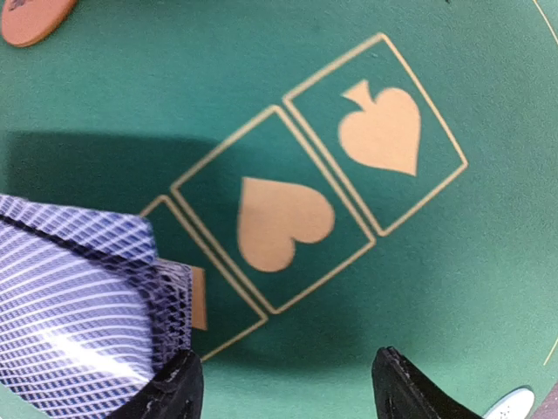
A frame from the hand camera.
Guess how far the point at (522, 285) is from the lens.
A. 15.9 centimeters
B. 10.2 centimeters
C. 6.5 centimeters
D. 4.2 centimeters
B

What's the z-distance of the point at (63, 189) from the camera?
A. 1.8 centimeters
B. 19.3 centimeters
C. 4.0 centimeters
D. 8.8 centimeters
D

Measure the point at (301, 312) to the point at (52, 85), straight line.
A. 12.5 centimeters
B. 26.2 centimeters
A

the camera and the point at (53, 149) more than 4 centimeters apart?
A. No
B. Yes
B

